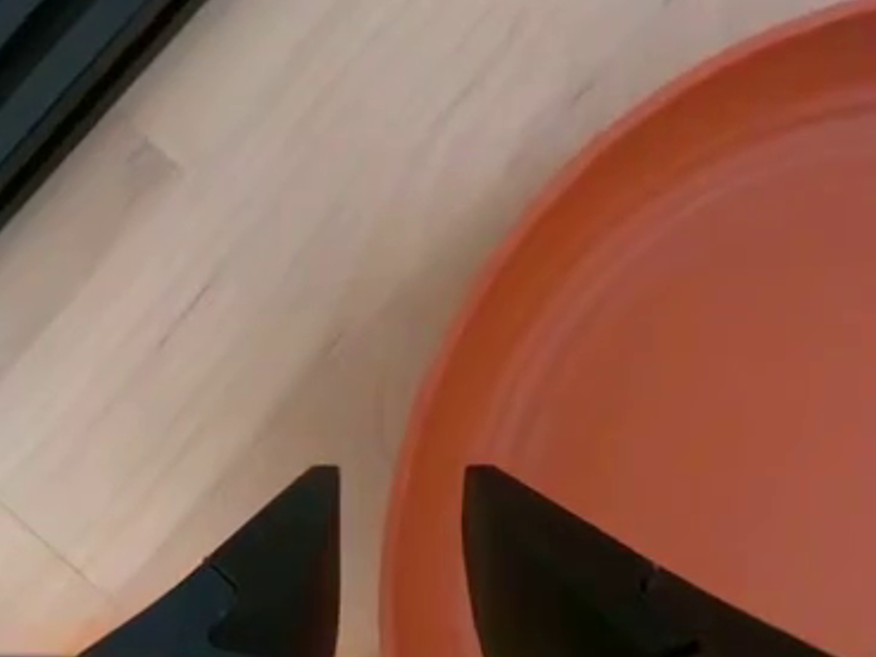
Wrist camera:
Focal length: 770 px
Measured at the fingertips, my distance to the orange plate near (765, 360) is 2.8 inches.
